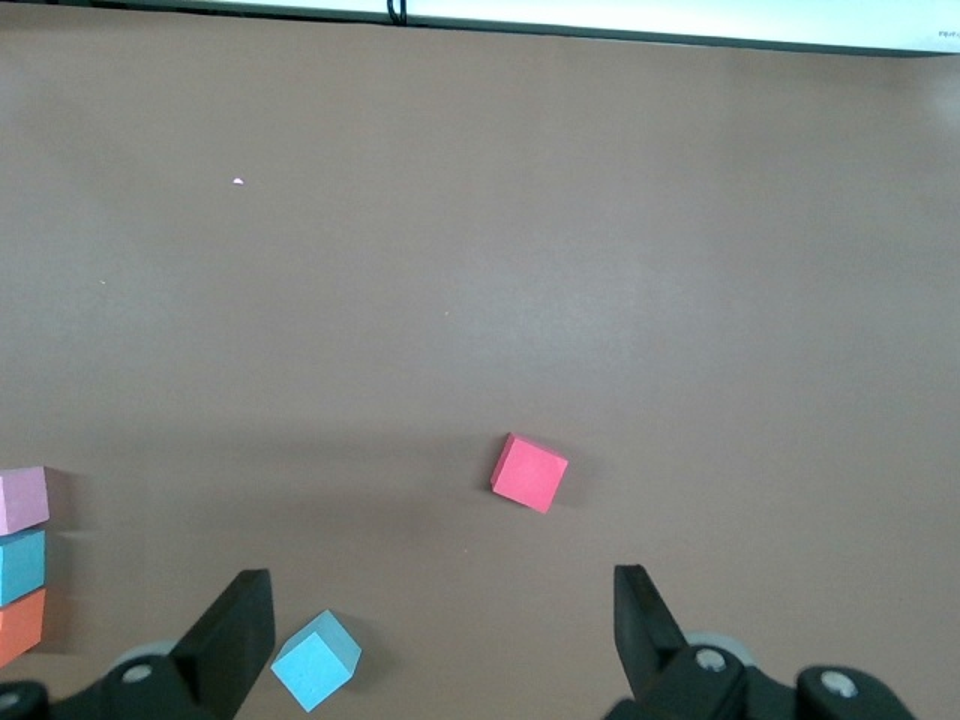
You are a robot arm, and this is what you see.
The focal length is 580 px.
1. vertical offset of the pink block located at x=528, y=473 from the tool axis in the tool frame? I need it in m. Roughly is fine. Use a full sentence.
For the arm to point straight at the pink block located at x=528, y=473, its up/down shift in the end effector's frame is 0.10 m down.
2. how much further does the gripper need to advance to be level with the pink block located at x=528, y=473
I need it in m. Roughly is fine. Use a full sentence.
Ignoring sideways offset, the pink block located at x=528, y=473 is ahead of the fingertips along the gripper's axis by 0.41 m.
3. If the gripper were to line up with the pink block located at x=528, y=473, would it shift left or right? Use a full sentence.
For alignment with the pink block located at x=528, y=473, the direction of travel is right.
